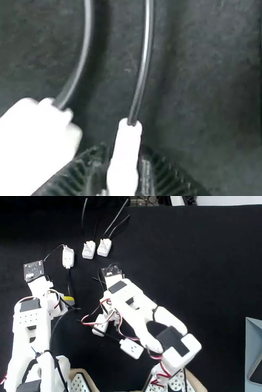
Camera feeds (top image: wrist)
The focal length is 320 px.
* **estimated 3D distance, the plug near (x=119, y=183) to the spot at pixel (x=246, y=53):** 6 cm
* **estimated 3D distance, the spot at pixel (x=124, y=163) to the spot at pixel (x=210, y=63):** 5 cm
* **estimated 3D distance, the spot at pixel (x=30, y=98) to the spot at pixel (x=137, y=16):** 5 cm
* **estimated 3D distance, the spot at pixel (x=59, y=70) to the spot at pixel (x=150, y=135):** 4 cm
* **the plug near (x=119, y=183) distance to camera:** 12 cm
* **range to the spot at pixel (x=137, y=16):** 10 cm
